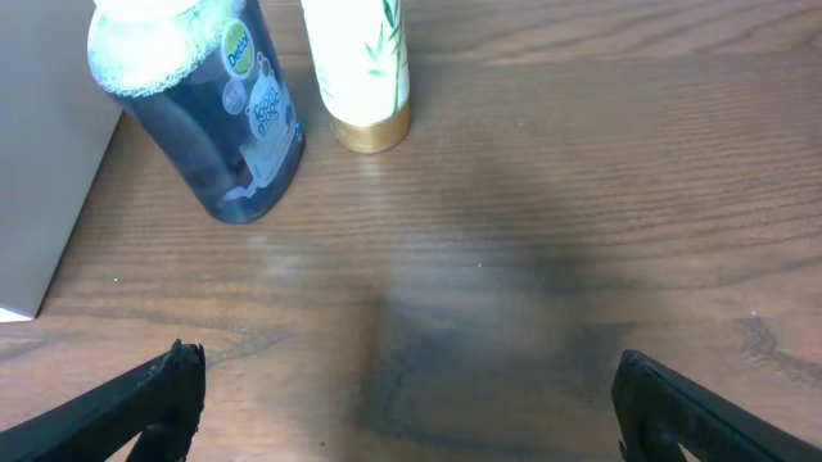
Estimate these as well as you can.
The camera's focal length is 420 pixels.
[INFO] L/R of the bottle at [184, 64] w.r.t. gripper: left
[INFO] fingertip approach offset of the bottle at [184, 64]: 9.0 centimetres
